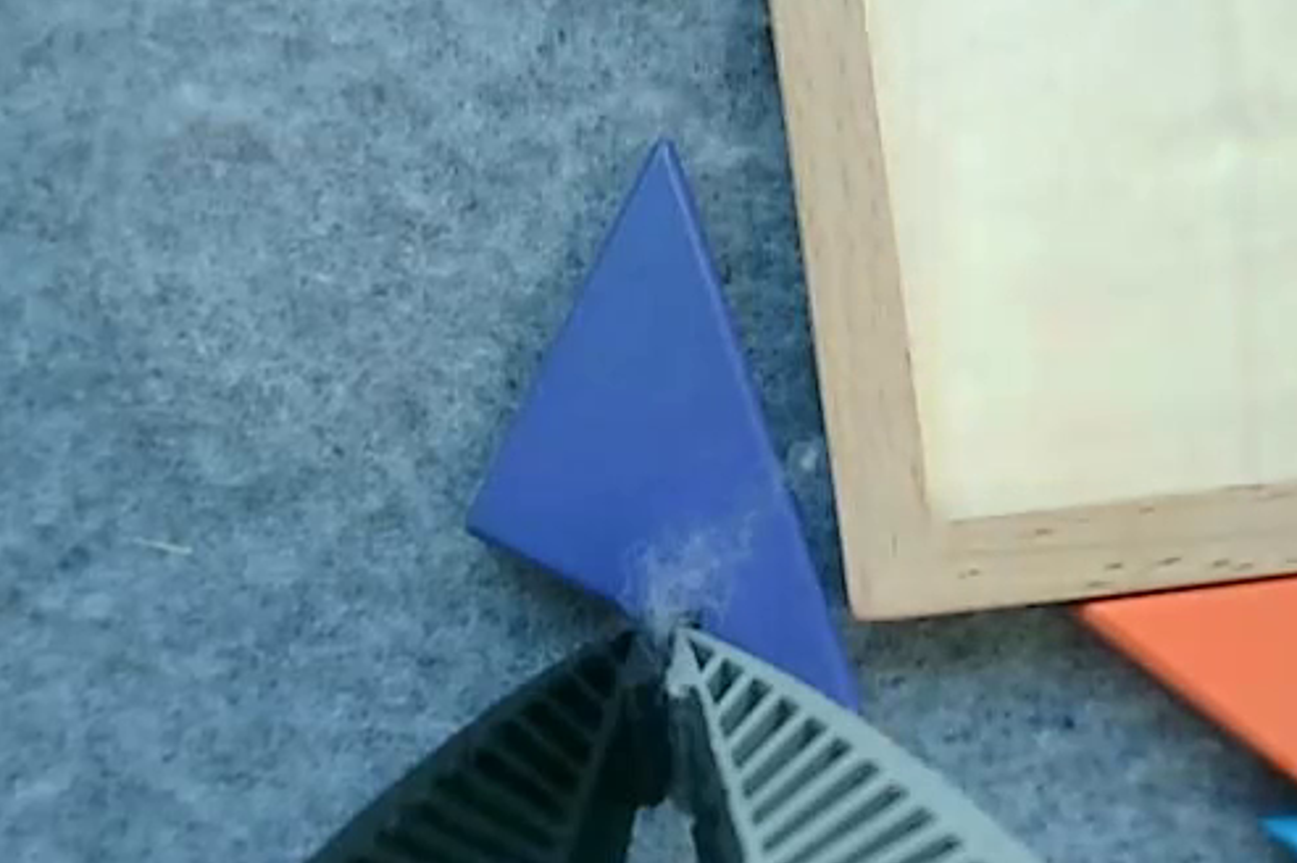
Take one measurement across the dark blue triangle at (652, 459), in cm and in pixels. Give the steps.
True span ≈ 3.2 cm
Opposite edges: (470, 521), (764, 422)
Apparent span = √((764 - 470)² + (521 - 422)²) = 310 px
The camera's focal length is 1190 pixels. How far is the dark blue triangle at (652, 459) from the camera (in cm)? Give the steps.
Distance from the camera = focal length × true span / apparent span = 1190 × 3.2 / 310 = 12.3 cm
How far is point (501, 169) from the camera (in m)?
0.133
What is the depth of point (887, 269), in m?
0.125
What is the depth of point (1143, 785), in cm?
12.5
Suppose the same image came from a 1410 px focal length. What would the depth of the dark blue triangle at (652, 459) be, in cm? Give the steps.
Distance from the camera = focal length × true span / apparent span = 1410 × 3.2 / 310 = 14.6 cm
